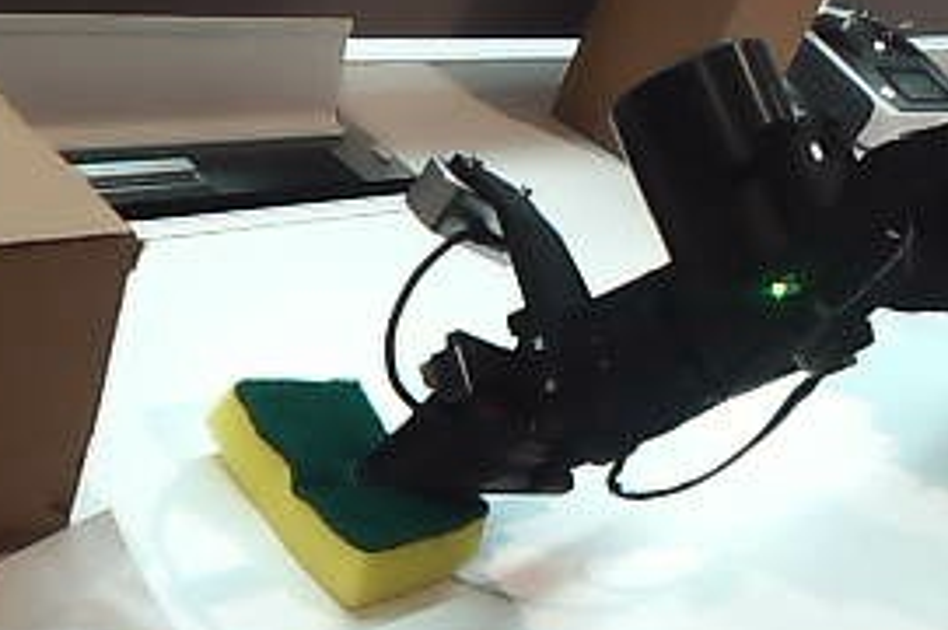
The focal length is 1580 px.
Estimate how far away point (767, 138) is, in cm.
54.1
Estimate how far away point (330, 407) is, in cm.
65.1
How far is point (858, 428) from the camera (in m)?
0.90
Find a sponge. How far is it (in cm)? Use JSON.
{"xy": [372, 547], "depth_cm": 58.7}
